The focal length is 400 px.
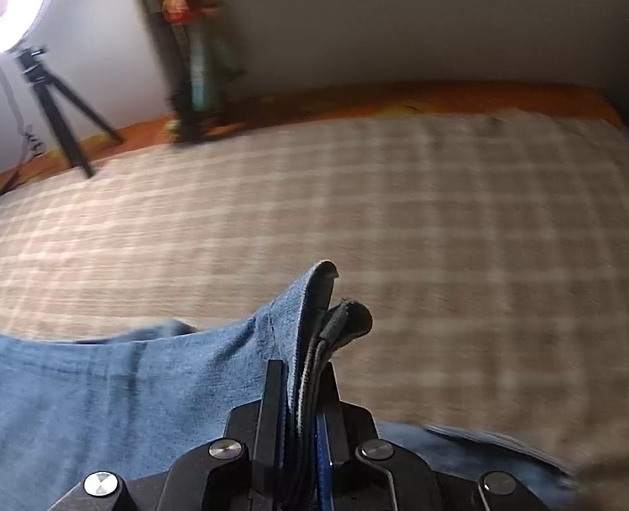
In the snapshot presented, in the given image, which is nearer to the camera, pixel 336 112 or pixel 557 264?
pixel 557 264

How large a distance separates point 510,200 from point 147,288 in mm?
325

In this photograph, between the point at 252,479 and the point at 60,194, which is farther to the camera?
the point at 60,194

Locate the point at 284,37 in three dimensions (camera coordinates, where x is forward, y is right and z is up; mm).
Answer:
(417, -31, 257)

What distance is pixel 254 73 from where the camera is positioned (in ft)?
1.50

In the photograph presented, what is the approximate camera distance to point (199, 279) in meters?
0.32

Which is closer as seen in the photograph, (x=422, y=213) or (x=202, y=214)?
(x=422, y=213)

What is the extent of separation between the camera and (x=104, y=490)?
58 millimetres

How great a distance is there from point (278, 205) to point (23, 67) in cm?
39.4

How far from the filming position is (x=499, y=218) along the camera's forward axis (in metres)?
0.30

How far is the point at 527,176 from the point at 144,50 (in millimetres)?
463

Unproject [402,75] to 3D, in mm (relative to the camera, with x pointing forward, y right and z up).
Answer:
(445, 110, 221)

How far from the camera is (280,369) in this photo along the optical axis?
10.7 centimetres

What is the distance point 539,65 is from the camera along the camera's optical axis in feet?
1.31

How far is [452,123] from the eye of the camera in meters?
0.38

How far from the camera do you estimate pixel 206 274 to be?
323mm

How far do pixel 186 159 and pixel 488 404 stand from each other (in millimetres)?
390

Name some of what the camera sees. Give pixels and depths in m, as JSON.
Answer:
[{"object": "tan checked cover", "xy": [419, 238], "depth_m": 0.304}]
